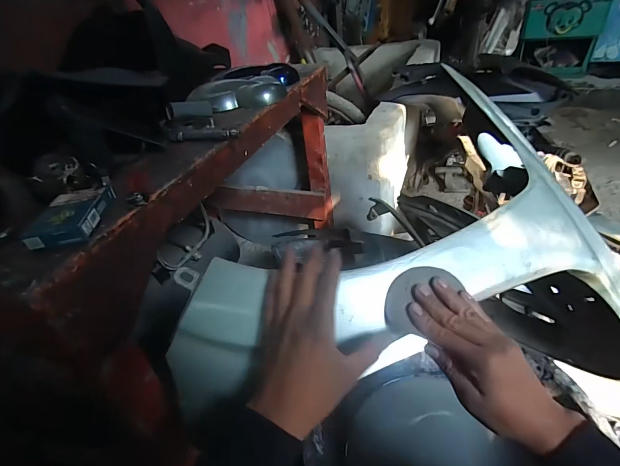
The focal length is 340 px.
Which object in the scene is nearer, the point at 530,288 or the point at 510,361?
the point at 510,361

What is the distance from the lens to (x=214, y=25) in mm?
1290

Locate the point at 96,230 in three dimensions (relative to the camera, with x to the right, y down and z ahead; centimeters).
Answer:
(-21.0, -0.2, 33.9)

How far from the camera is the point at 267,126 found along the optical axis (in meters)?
0.635

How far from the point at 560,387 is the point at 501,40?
213.9 centimetres

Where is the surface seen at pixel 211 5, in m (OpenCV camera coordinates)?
(-0.363, -0.840, 1.272)

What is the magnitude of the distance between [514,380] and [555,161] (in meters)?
0.693

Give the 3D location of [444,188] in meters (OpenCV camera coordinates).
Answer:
(0.583, -0.194, 1.496)

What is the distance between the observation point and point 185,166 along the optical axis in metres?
0.442

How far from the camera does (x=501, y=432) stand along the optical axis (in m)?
0.305

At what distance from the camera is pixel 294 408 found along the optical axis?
0.920ft

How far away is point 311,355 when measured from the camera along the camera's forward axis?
0.970 feet

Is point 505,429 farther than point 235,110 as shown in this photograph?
No

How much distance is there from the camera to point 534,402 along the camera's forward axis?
0.985 ft

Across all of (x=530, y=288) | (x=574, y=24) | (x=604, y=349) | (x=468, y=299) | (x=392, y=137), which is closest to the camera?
(x=468, y=299)

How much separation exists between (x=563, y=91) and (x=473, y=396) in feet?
3.506

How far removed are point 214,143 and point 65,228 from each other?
0.232 metres

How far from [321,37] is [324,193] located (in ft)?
4.916

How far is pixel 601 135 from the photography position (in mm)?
1659

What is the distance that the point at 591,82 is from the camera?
6.257 feet

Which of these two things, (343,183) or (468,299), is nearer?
(468,299)

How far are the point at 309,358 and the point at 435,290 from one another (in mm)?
159

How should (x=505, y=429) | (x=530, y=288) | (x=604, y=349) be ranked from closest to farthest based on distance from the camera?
(x=505, y=429) → (x=604, y=349) → (x=530, y=288)
